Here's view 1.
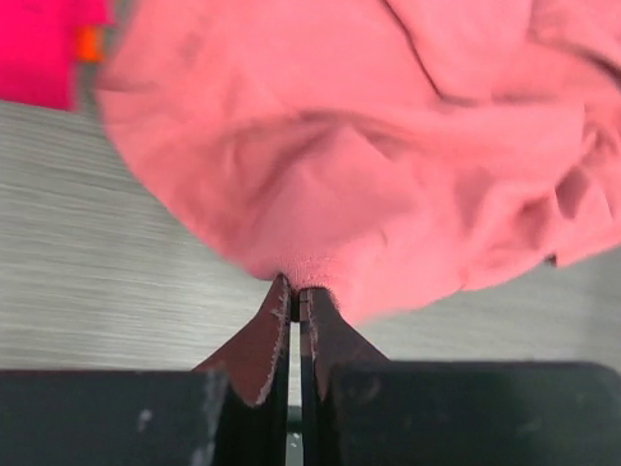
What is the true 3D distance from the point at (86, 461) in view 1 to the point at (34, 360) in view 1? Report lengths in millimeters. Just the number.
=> 324
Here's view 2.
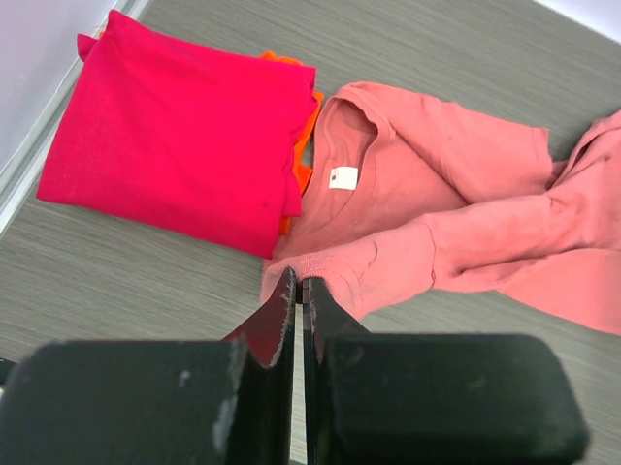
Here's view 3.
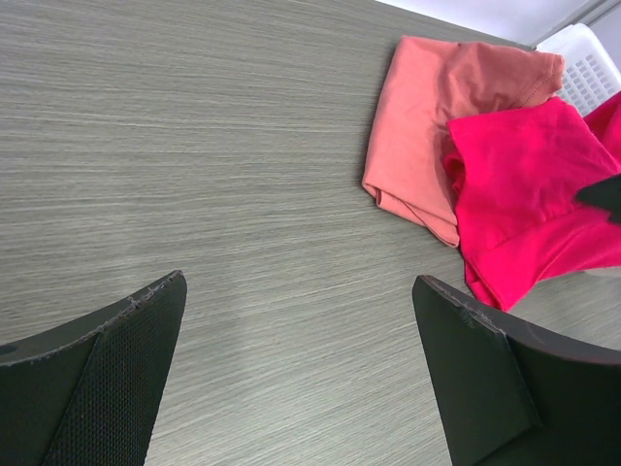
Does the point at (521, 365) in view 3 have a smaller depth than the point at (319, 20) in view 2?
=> Yes
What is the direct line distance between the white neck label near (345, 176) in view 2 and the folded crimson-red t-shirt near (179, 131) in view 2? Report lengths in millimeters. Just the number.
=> 181
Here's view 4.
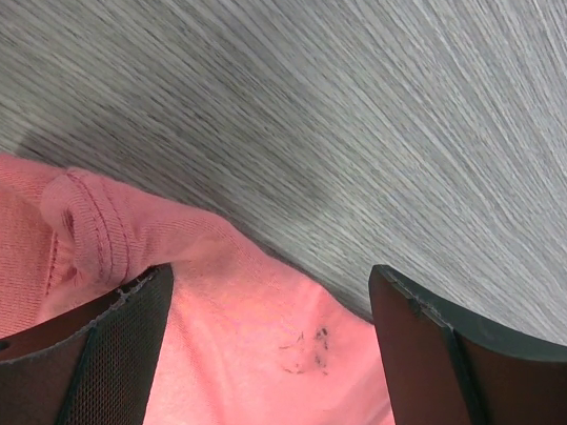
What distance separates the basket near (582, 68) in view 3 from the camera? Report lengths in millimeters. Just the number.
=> 603
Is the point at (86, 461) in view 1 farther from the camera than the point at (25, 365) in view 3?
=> No
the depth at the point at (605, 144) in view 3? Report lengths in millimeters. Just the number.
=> 452
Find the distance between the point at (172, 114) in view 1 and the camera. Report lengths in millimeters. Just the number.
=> 309
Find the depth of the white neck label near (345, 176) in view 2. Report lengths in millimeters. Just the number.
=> 432
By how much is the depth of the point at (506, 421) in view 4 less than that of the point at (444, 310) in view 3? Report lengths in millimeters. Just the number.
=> 54
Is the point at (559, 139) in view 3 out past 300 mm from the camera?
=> Yes
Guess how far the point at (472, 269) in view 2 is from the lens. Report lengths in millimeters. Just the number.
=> 404
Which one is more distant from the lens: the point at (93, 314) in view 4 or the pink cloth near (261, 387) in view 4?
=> pink cloth near (261, 387) in view 4
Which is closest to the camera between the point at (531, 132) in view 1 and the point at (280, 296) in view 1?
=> point at (280, 296) in view 1
